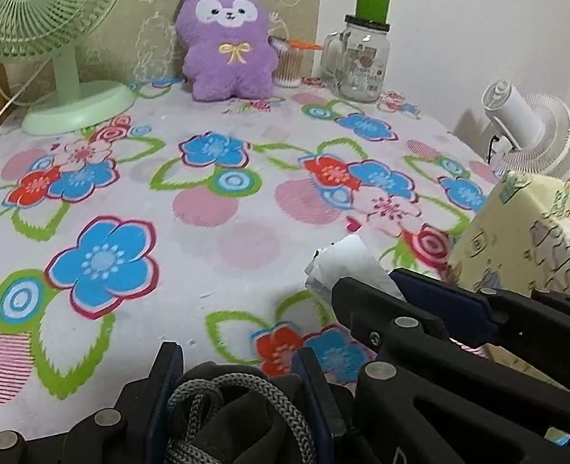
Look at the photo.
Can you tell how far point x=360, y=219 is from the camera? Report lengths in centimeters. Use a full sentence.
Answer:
From the viewpoint of this photo, point x=360, y=219 is 29.3 centimeters away.
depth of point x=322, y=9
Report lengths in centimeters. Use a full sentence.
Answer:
The estimated depth of point x=322, y=9 from the camera is 55.2 centimeters.
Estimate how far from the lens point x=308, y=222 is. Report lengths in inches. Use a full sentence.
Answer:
The estimated depth of point x=308, y=222 from the camera is 11.0 inches.
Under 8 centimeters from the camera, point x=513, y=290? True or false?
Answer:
false
